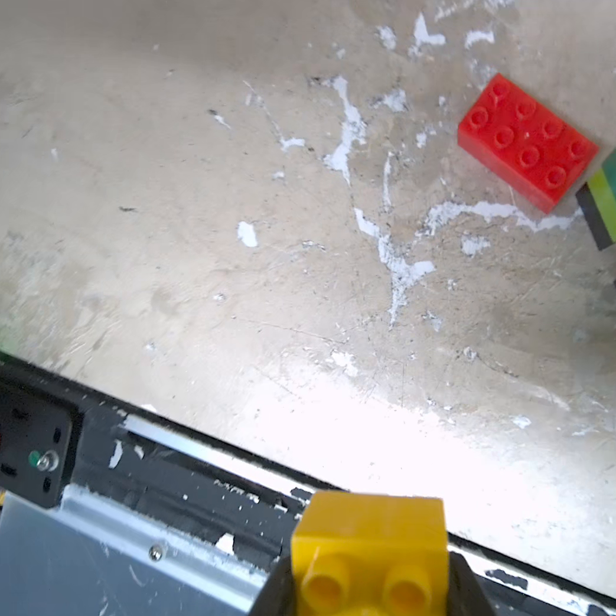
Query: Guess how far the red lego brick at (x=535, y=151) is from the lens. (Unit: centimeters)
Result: 19.9
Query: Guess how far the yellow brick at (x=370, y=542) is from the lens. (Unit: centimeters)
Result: 7.9
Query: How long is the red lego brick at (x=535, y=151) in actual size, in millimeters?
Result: 62
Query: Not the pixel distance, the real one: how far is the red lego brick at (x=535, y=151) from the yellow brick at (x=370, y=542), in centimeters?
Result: 19.4
